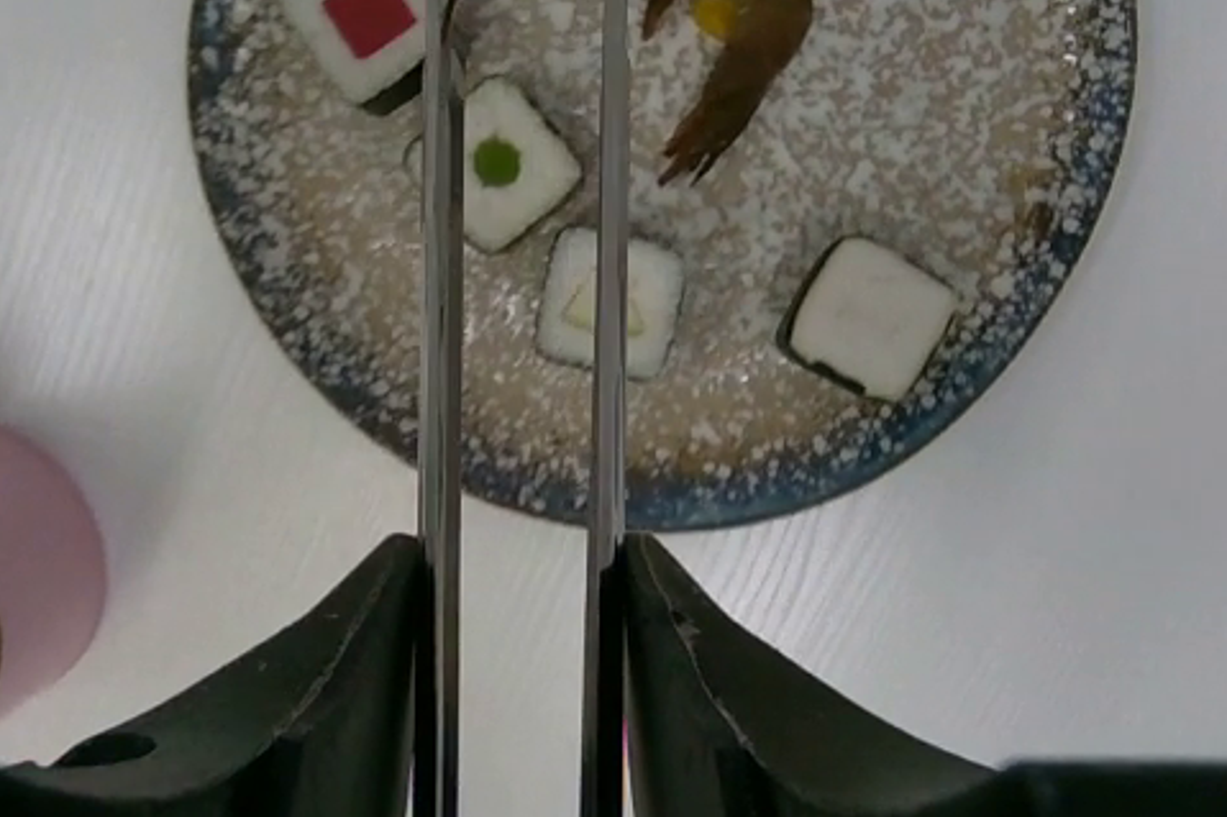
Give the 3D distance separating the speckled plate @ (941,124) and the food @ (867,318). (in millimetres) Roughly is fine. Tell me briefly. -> roughly 67 mm
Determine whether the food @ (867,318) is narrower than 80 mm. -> yep
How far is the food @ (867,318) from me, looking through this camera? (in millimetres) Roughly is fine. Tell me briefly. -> Roughly 289 mm from the viewpoint.
